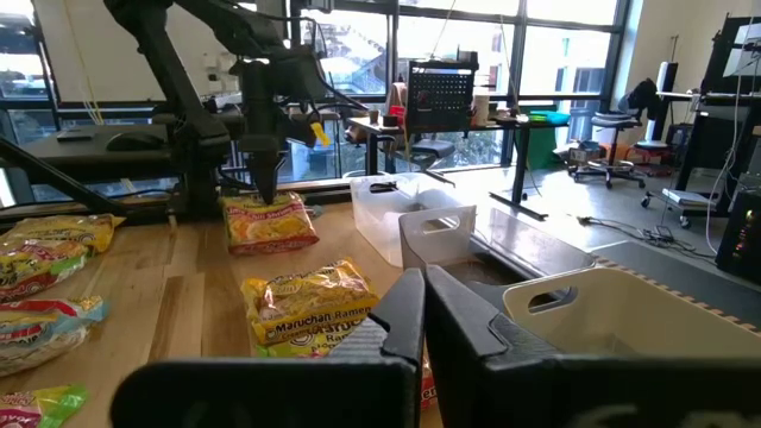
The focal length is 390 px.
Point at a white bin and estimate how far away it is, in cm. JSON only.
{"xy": [620, 316], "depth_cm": 35.3}
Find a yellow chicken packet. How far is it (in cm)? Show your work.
Location: (297, 303)
Opposite edges: (247, 314), (370, 286)
Size in pixels = sqrt((370 - 247)^2 + (314 - 286)^2) = 126 px
Real size: about 12.6 cm
Distance from the camera = focal length * real size / size in pixels = 390 * 12.6 / 126 = 39.0 cm
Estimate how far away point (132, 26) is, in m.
0.623
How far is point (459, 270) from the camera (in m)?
0.525
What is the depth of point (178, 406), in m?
0.037
